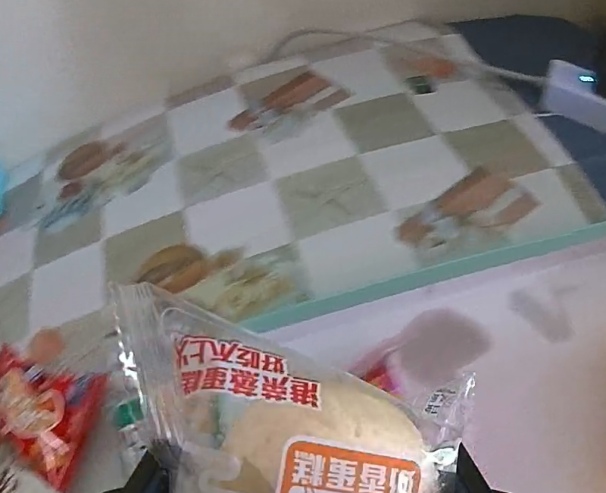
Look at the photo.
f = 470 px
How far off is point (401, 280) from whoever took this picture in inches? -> 9.7in
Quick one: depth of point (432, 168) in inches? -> 12.8in
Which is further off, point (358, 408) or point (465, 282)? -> point (465, 282)
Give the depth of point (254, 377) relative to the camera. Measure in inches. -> 3.4in
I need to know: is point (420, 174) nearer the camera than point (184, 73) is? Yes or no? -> yes
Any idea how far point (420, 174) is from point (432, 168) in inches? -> 0.4in
